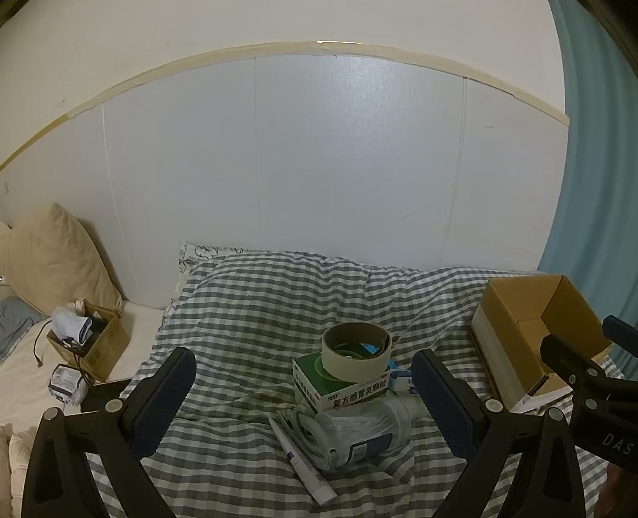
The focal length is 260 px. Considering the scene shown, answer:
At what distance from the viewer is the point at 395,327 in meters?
0.409

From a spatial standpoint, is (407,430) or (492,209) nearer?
(407,430)

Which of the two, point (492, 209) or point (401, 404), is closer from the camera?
point (401, 404)

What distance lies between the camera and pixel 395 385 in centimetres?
26.3

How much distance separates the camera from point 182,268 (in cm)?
53.0

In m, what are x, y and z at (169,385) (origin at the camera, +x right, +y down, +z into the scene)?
(-0.052, 0.044, 0.074)

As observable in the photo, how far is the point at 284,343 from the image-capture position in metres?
0.373

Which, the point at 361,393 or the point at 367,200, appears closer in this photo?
the point at 361,393

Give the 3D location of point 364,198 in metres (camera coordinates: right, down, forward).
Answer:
(0.085, -0.114, 0.476)

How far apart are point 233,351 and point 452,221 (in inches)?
18.46

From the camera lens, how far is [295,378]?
281 millimetres

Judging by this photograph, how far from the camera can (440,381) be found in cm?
8.1

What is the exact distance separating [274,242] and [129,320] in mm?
465

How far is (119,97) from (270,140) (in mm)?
376

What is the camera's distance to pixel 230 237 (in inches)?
20.65

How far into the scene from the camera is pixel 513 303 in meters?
0.289

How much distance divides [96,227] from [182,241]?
11.66 inches
